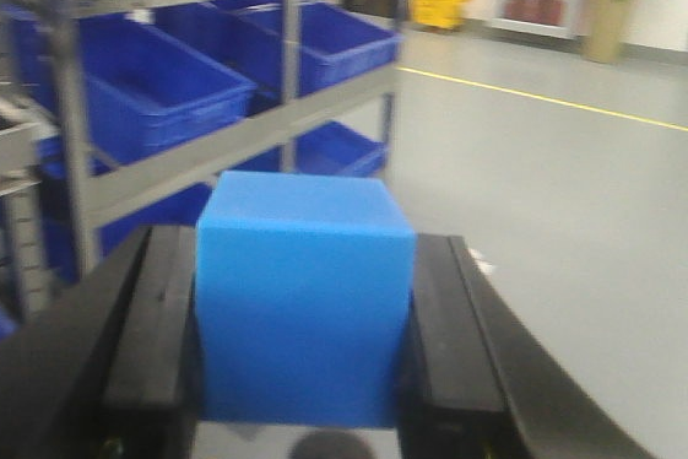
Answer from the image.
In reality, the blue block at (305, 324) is 33 millimeters wide.
